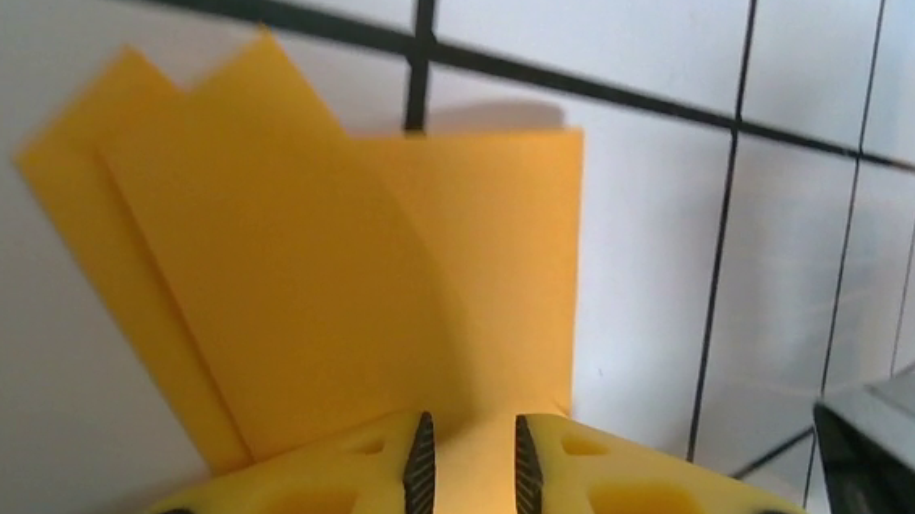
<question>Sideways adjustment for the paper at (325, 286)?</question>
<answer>0.019 metres left, approximately.</answer>
